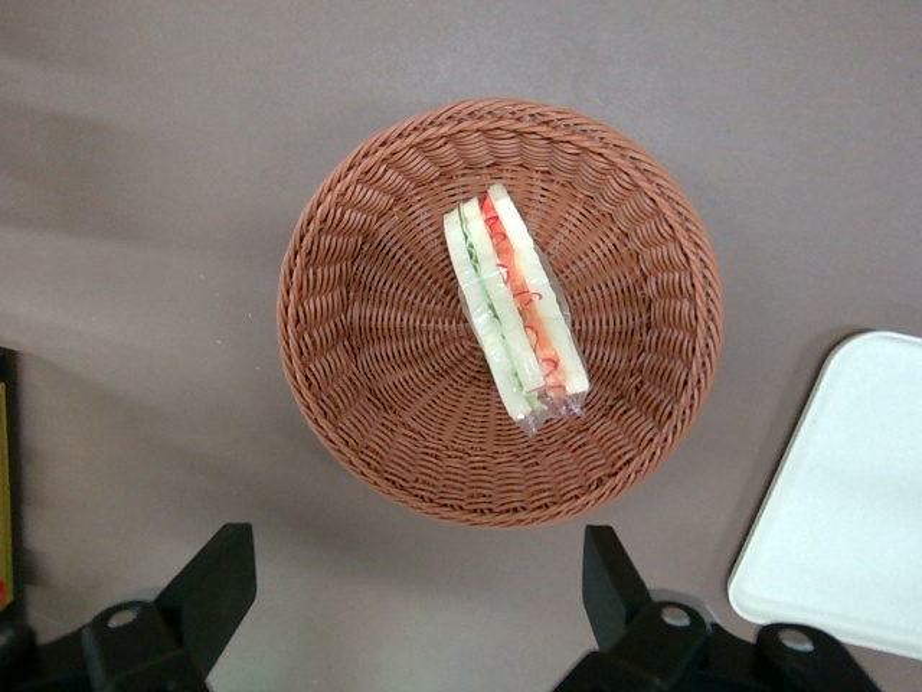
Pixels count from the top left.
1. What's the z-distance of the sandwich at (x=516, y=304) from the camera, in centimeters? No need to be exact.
around 32cm
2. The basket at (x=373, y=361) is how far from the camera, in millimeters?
around 427mm
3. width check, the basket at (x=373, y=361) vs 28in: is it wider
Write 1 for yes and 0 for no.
0
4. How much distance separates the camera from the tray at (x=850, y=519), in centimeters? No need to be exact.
around 45cm
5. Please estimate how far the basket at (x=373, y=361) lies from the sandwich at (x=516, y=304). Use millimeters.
around 151mm
